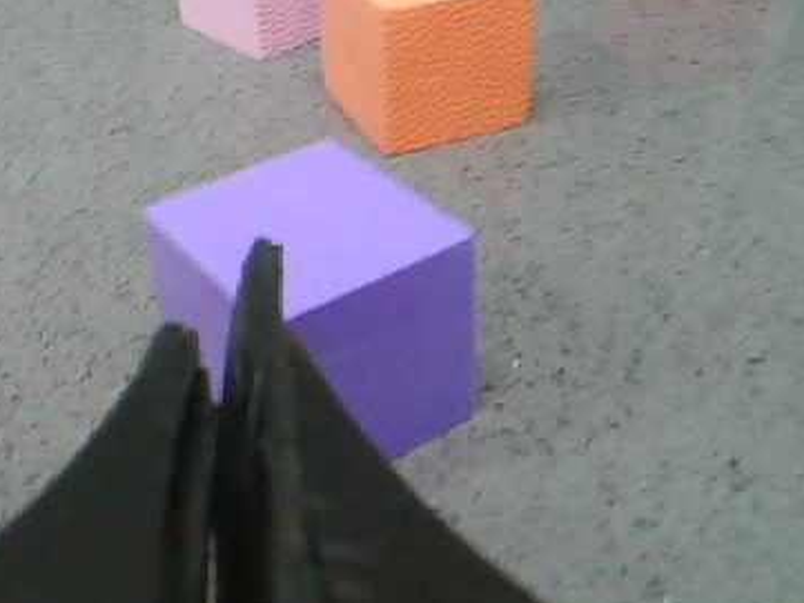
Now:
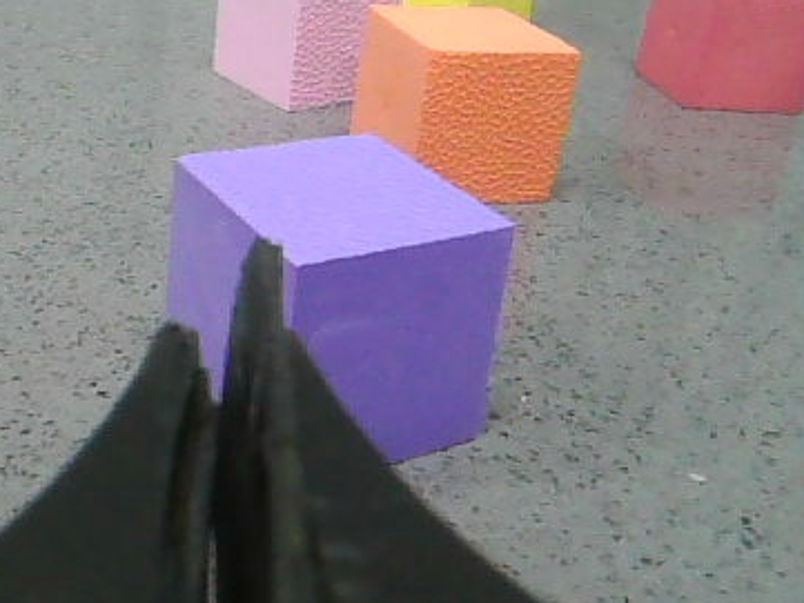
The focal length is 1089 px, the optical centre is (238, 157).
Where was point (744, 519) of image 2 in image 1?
[732, 462]
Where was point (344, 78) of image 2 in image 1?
[310, 16]
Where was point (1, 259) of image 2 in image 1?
[4, 291]
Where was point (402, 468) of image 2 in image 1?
[404, 462]
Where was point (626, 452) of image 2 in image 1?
[617, 406]
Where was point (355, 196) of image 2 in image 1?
[322, 224]
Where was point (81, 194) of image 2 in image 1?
[71, 201]
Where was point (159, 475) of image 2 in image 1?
on the gripper
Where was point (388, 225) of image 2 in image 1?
[356, 257]
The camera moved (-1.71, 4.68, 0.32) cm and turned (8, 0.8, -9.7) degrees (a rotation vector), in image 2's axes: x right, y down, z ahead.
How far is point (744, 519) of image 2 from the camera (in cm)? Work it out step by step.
Same point in image 1: (732, 462)
Lens distortion: small
With the camera's turn undone = (732, 462) rotated by (-8, -0.8, 9.7) degrees = (667, 714)
Shift in y = 714 - 519 = 195 px
Pixels from centre = 714 - 157 = 557 px
Depth = (focal length × move down - pixels from centre × move ahead) / shift = (1089 × 4.68 - 557 × 0.32) / 195 = (5096.52 - 178.24) / 195 = 4918.28 / 195 = 25.2 cm
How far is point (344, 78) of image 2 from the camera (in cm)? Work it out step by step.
Same point in image 1: (310, 16)
Lens distortion: small
With the camera's turn undone = (310, 16) rotated by (-8, -0.8, 9.7) degrees = (304, 181)
Shift in y = 181 - 78 = 103 px
Pixels from centre = 181 - 157 = 24 px
Depth = (focal length × move down - pixels from centre × move ahead) / shift = (1089 × 4.68 - 24 × 0.32) / 103 = (5096.52 - 7.68) / 103 = 5088.84 / 103 = 49.4 cm
